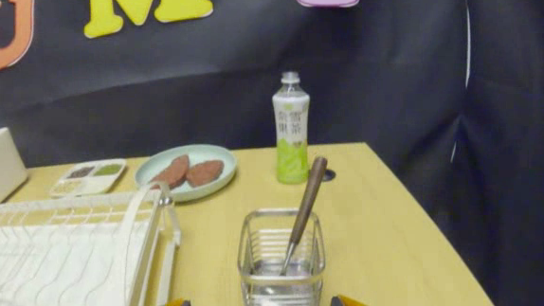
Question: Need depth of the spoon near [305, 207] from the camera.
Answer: 281 mm

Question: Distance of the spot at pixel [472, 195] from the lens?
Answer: 742 mm

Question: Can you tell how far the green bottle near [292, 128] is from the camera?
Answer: 489 mm

